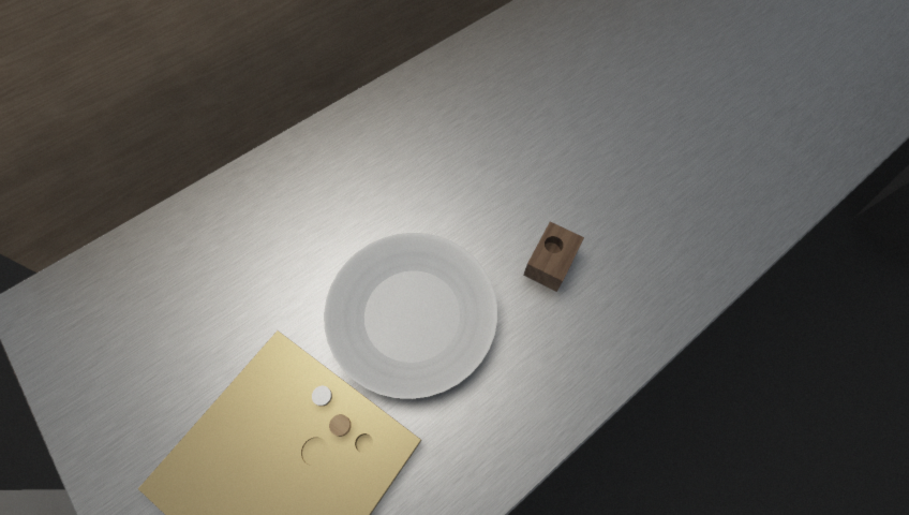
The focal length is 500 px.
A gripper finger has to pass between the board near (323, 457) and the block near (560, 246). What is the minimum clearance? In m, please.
0.217
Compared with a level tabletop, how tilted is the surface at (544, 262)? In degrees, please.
0
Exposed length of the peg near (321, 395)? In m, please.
0.007
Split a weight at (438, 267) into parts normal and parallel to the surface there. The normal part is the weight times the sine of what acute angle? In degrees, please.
67
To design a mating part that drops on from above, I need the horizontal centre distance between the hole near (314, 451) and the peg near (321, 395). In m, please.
0.053
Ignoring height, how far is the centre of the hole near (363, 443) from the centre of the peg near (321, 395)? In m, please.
0.065
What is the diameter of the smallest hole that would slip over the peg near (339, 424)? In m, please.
0.021
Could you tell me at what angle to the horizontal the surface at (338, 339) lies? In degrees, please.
27
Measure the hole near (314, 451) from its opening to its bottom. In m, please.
0.005
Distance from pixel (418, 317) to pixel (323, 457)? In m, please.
0.174
